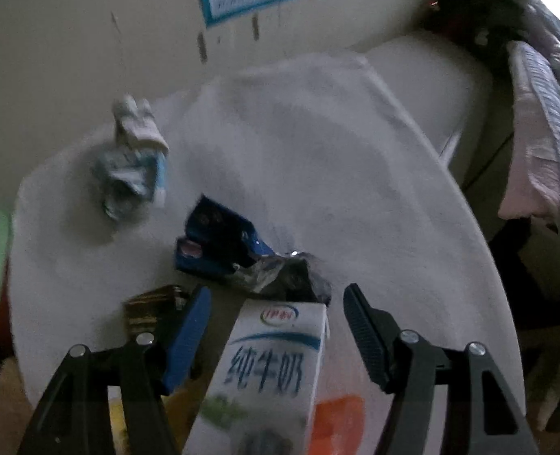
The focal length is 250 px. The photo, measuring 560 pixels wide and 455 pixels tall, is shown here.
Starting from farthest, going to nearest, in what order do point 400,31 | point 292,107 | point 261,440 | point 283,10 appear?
point 400,31 > point 283,10 > point 292,107 > point 261,440

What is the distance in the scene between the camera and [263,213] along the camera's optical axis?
0.659 feet

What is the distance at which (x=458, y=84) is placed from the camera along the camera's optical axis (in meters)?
0.980

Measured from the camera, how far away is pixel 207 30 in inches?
17.68

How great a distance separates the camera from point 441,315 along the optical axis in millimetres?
169

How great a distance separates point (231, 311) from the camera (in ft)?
0.570

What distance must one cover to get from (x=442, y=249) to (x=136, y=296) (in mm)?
266

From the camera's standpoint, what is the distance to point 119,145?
176 mm

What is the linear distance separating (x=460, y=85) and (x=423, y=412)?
1616mm

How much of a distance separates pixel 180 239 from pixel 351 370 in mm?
161

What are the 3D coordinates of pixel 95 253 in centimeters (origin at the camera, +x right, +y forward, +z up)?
(-17.2, 18.7, -2.5)

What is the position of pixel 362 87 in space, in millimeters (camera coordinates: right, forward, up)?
(100, 257, 168)

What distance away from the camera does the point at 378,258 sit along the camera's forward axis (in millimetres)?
188

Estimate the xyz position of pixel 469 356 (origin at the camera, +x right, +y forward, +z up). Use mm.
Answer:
(65, 59, -44)

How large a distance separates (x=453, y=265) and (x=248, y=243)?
0.179m

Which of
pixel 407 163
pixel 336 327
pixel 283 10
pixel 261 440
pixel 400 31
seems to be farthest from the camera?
pixel 400 31

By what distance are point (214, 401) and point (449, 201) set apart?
0.250 metres

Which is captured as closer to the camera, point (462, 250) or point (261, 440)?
point (261, 440)

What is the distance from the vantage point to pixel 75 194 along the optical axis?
21.0 cm

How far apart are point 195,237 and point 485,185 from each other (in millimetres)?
704

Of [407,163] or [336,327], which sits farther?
[407,163]

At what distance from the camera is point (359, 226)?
0.197 m

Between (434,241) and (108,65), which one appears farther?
(108,65)
